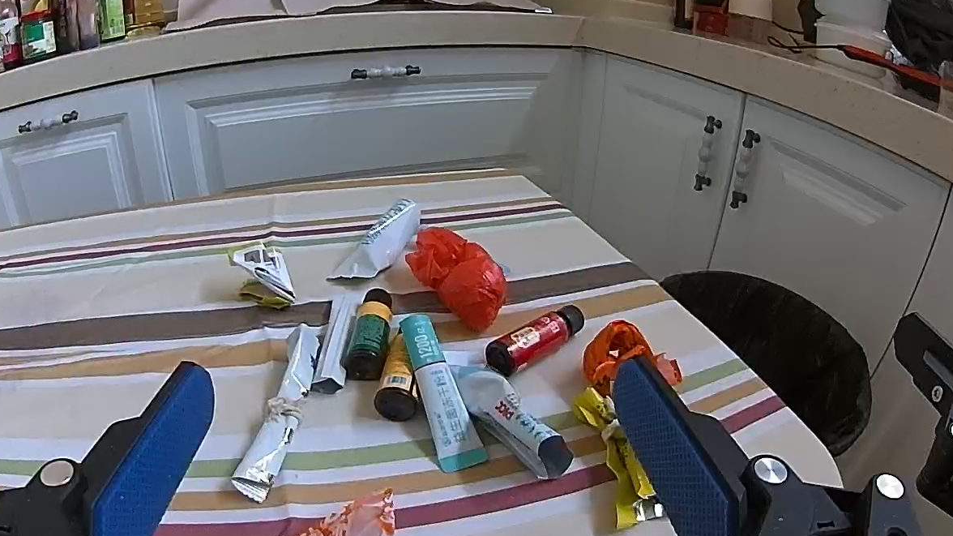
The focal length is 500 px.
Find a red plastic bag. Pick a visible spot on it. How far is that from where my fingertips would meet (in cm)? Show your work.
Where the fingertips would meet: at (411, 357), depth: about 13.1 cm
Red plastic bag: at (447, 263), depth: about 34.3 cm
Forward = object depth - fingertip depth = 34.3 - 13.1 = 21.2 cm
Right of the fingertips: about 2.5 cm
Down from the fingertips: about -1.0 cm
Straight-line distance = sqrt(forward^2 + right^2 + down^2) = sqrt(21.2^2 + 2.5^2 + (-1.0)^2) = 21.4 cm
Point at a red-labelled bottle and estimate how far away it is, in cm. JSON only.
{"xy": [547, 333], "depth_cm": 28.7}
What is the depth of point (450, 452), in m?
0.229
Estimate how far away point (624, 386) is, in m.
0.105
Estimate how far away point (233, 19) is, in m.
0.751
